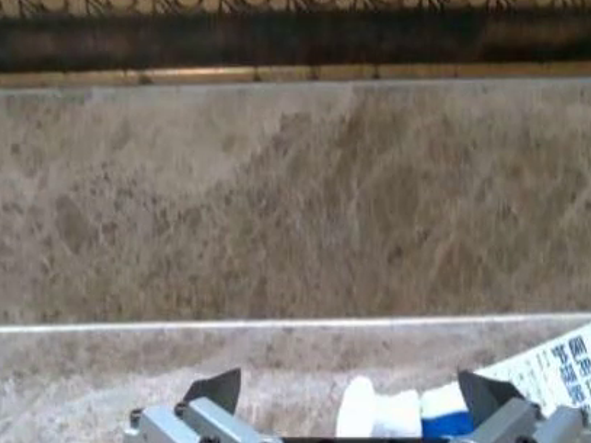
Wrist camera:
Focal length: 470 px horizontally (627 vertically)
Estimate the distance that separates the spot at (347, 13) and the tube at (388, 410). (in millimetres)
172
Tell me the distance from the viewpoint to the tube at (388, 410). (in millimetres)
198
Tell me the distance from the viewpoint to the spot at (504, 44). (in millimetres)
281
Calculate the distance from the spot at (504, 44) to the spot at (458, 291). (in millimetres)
123
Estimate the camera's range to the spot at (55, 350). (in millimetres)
312
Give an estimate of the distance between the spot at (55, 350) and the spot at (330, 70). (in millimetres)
221
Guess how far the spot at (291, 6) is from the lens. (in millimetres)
278
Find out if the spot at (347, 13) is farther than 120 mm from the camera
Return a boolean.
True
